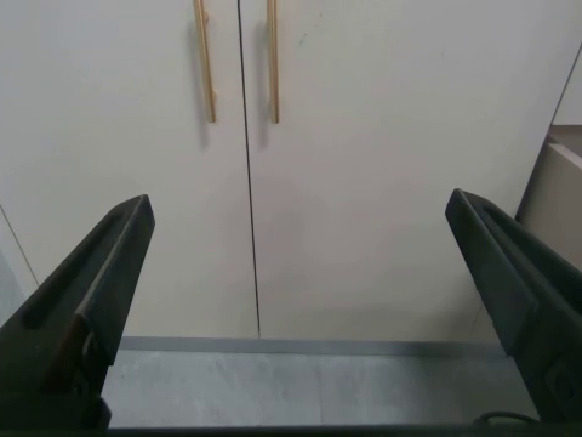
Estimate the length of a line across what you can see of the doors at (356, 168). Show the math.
Actual span: about 40.1 cm
Edges: (251, 167), (531, 171)
Apparent span = sqrt((531 - 251)^2 + (171 - 167)^2) = 280 px
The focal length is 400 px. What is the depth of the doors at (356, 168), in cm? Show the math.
Depth = focal length * actual span / apparent span = 400 * 40.1 / 280 = 57.3 cm
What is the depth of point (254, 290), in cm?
72.2
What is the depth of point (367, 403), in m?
0.804
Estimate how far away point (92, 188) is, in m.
0.607
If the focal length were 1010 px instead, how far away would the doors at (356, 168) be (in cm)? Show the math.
Depth = focal length * actual span / apparent span = 1010 * 40.1 / 280 = 144.6 cm
